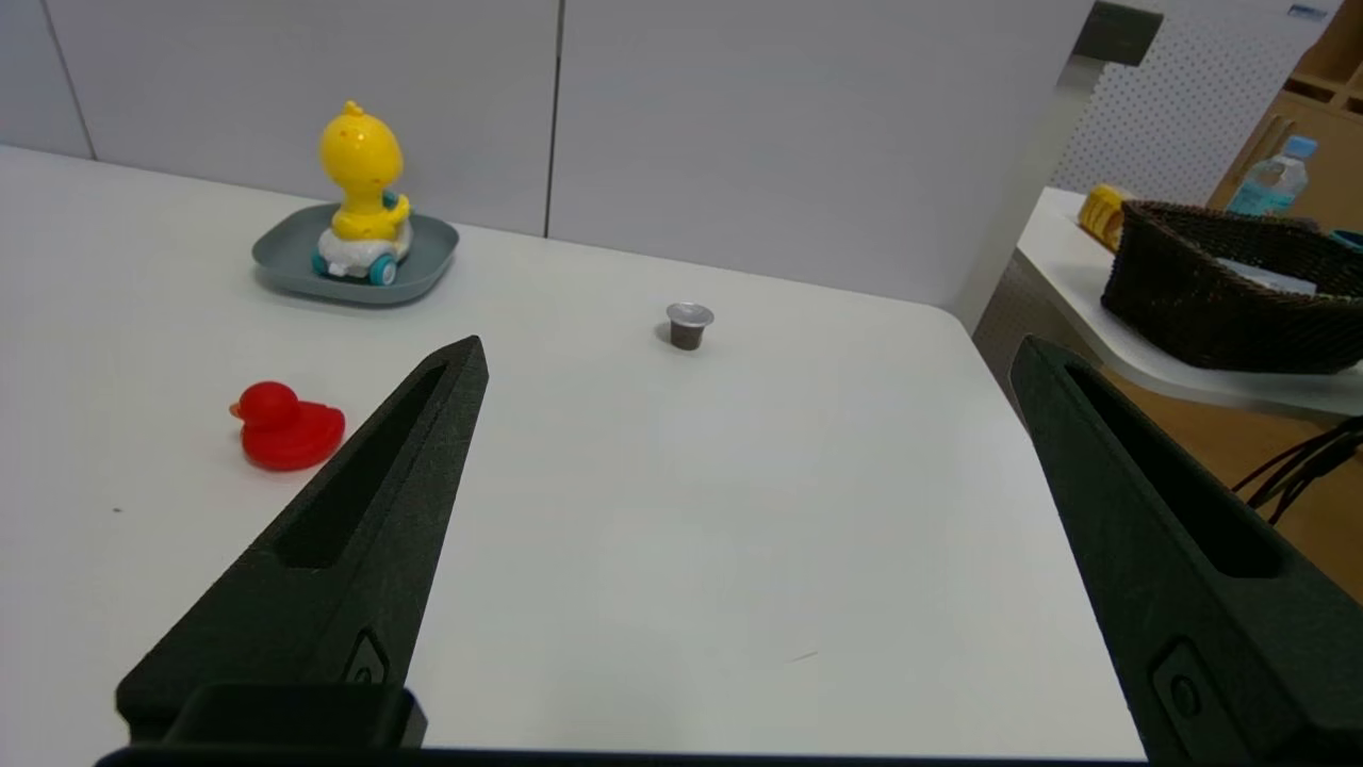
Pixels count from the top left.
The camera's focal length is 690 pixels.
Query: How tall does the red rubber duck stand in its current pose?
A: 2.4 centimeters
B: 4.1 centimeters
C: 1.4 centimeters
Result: B
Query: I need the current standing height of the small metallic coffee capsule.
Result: 2.6 centimeters
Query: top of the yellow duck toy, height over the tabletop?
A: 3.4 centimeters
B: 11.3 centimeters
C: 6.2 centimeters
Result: B
